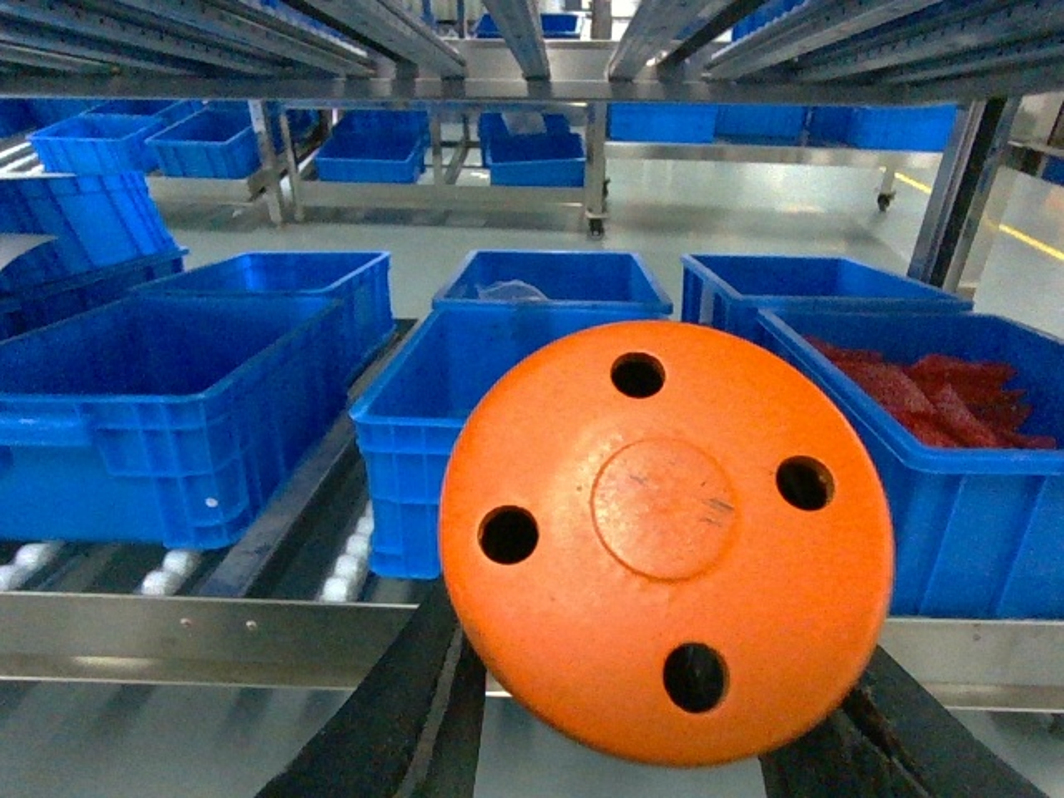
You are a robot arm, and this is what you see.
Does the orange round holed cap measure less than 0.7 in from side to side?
No.

